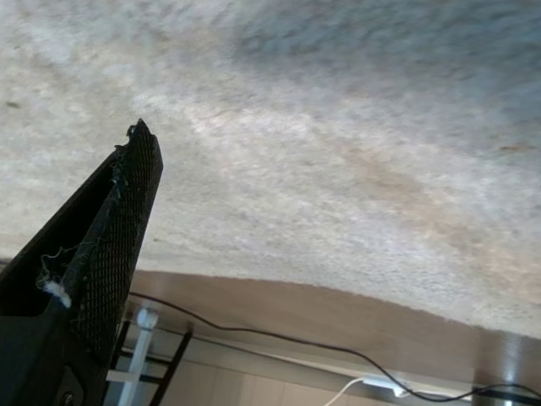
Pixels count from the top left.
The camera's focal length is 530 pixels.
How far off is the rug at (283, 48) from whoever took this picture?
12.0 cm.

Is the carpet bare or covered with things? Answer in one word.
Bare

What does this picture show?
It shows a black gripper finger with bits of thread and fluff caught on it, in front of a pale, fuzzy rug on a smooth floor.

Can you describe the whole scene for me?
A pale, fuzzy rug with some brownish patches fills most of the view, and a black gripper part with stray threads on it pokes in from the left. Along the bottom there is a strip of smooth brown floor with a dark cable running across it. Near the bottom edge are also some black and white bars and a white cord with a white piece at its end.

